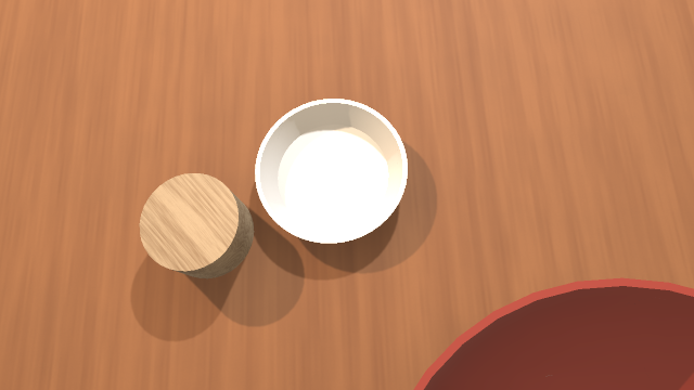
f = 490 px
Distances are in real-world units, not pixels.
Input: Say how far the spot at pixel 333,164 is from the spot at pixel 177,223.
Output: 8.8 centimeters
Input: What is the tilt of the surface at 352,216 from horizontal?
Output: 0 degrees
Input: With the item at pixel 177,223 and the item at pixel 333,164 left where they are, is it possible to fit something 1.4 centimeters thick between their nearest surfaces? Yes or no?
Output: No
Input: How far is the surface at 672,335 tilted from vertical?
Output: 33 degrees
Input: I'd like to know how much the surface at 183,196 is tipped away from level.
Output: 0 degrees
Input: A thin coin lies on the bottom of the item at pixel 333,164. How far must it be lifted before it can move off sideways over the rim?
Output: 1.3 centimeters
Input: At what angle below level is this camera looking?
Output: 73 degrees
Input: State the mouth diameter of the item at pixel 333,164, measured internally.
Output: 7.6 centimeters
